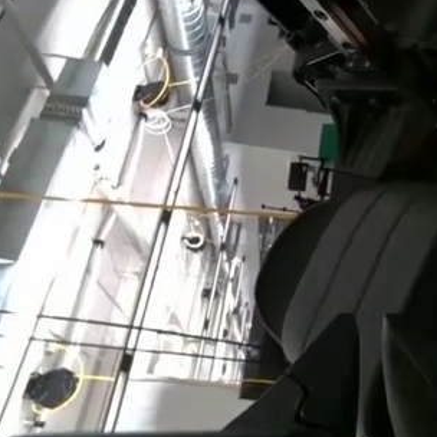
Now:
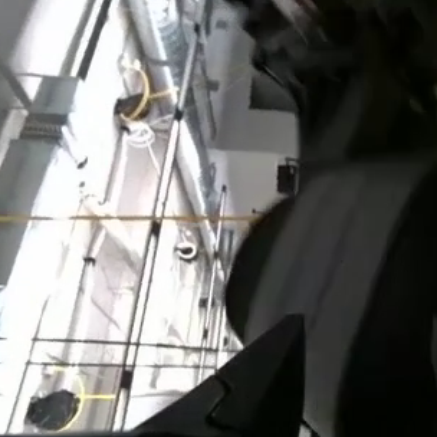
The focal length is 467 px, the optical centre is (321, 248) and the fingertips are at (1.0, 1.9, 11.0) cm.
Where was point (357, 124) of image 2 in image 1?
[392, 147]
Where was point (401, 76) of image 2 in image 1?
[435, 107]
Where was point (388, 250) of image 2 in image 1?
[421, 267]
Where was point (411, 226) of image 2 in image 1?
out of view
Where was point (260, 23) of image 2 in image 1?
[304, 40]
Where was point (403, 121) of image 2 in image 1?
[430, 144]
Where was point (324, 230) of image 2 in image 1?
[360, 242]
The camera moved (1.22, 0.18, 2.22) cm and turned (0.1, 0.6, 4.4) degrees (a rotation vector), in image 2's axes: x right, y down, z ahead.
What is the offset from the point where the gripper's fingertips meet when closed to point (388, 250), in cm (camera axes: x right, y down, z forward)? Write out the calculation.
In image 1: (421, 267)
Lens distortion: small
With the camera's turn undone = (421, 267) rotated by (-0.1, -0.6, -4.4) degrees = (417, 260)
Shift in x = 417 - 388 = 29 px
Pixels from centre = 417 - 321 = 96 px
Depth = (focal length * move right - pixels from centre * move ahead) / shift = (467 * 1.22 - 96 * 2.22) / 29 = (569.74 - 213.12) / 29 = 356.62 / 29 = 12.3 cm
Right of the camera = (x - centre x) * depth / focal length = (388 - 321) * 12.3 / 467 = 1.8 cm
Down from the camera = (y - centre y) * depth / focal length = (250 - 248) * 12.3 / 467 = 0.1 cm
Offset = (right, down, depth) - fingertips = (1.8, 0.1, 12.3) - (1.0, 1.9, 11.0) = (0.8, -1.8, 1.3) cm
Between the fingers? no
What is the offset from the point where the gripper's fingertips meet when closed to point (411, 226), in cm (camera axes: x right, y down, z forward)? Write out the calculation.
In image 1: out of view, so can't triangulate
Depth: about 12.6 cm
Right of the camera = (x - centre x) * depth / focal length = (411 - 321) * 12.6 / 467 = 2.4 cm
Down from the camera = (y - centre y) * depth / focal length = (226 - 248) * 12.6 / 467 = -0.6 cm
Offset = (right, down, depth) - fingertips = (2.4, -0.6, 12.6) - (1.0, 1.9, 11.0) = (1.4, -2.5, 1.6) cm
Between the fingers? no
